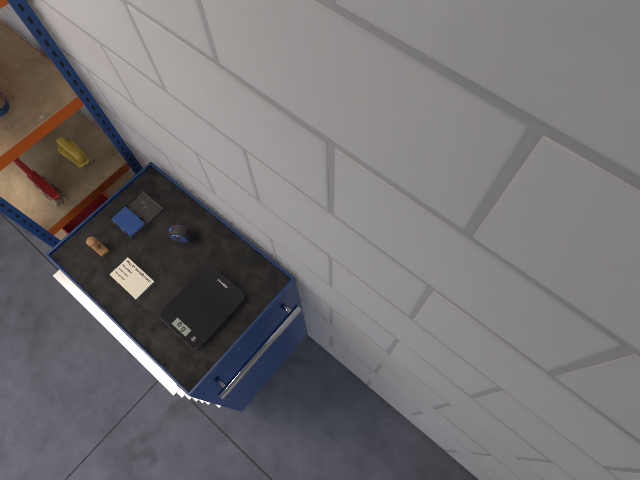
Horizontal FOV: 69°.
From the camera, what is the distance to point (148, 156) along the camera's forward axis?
1.663 metres

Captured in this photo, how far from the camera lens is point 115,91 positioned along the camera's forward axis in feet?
4.205

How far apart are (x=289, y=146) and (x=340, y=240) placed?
0.825ft

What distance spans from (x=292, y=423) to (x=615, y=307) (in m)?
1.920

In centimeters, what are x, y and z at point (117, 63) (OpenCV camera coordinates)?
(-46.6, -40.6, 106.5)

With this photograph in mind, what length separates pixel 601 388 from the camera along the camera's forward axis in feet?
2.140

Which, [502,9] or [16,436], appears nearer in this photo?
[502,9]

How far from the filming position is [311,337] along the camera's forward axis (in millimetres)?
2318

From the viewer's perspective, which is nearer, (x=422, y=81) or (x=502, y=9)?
(x=502, y=9)

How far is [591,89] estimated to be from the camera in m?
0.328

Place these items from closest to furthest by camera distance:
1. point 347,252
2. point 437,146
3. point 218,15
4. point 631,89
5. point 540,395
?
point 631,89, point 437,146, point 218,15, point 540,395, point 347,252

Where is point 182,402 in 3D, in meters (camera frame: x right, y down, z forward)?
(-0.664, 0.784, 2.233)

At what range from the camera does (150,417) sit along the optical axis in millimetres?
2210

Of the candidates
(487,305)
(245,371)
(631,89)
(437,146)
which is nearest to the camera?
(631,89)

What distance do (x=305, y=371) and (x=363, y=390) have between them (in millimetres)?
296

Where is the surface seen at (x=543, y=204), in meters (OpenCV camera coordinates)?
(0.218, -0.035, 0.451)

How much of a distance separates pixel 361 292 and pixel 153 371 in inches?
28.02

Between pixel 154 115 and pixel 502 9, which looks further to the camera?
pixel 154 115

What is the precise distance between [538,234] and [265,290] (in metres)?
1.048

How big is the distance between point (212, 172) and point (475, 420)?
99.1cm

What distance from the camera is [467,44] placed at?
0.371 metres

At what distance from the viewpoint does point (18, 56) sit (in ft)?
4.933

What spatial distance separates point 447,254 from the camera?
0.665 meters
